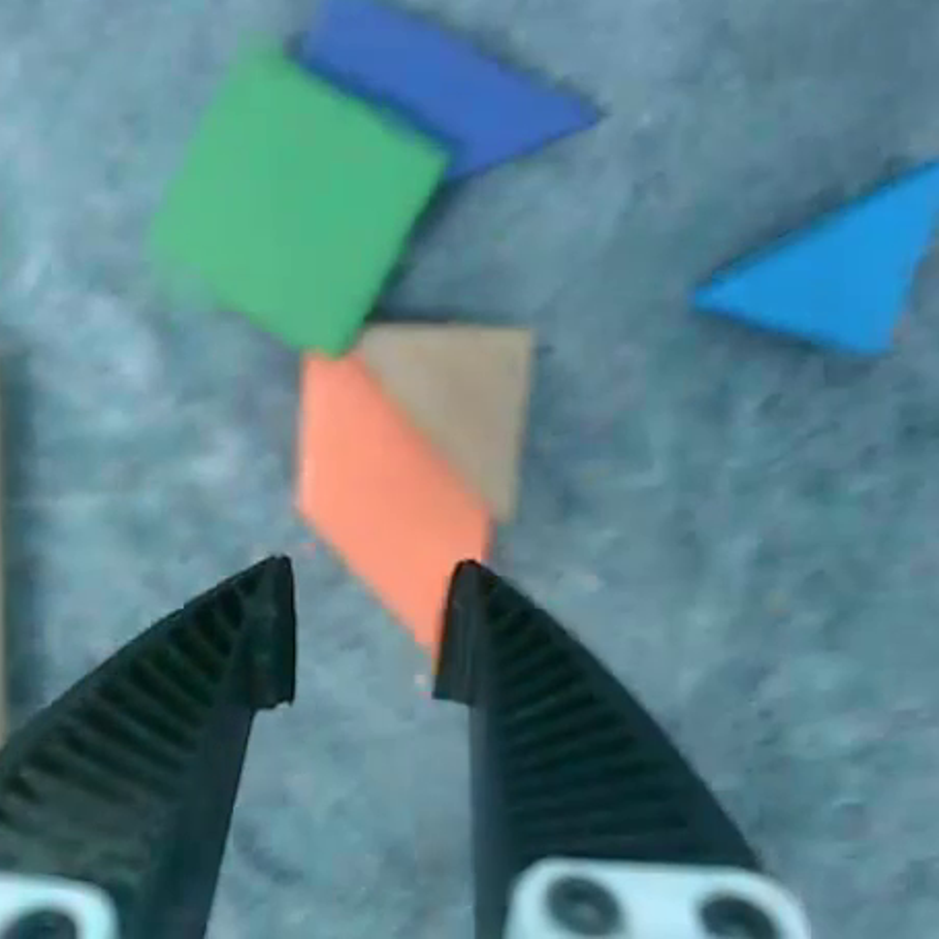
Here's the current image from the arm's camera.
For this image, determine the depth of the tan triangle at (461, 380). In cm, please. 16.2 cm
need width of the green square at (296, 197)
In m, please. 0.036 m
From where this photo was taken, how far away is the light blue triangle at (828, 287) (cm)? 16.2 cm
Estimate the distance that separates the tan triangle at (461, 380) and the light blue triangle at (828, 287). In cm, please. 6.5 cm
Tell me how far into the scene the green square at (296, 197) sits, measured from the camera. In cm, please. 14.5 cm
